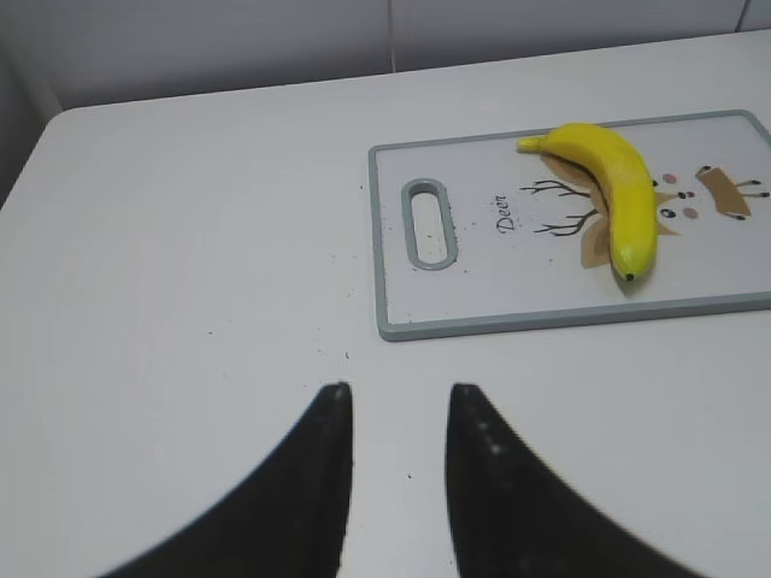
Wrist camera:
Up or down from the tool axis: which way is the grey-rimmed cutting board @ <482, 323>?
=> down
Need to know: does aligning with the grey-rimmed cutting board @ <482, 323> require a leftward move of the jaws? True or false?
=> false
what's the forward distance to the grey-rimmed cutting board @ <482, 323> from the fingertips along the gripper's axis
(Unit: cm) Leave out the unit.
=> 27.5
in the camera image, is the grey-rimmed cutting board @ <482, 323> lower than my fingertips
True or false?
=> false
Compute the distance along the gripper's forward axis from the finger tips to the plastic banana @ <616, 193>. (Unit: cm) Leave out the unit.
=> 34.1
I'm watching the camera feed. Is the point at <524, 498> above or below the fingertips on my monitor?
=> below
